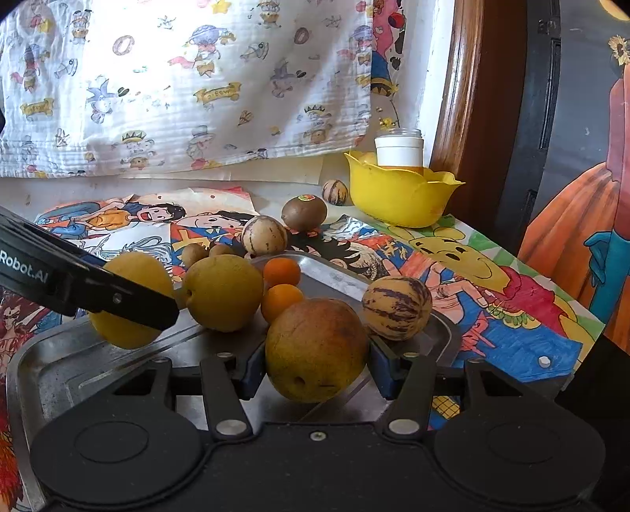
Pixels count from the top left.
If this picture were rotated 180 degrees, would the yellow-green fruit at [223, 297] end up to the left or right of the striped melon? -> right
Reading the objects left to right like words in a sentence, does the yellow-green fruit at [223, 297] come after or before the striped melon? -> before
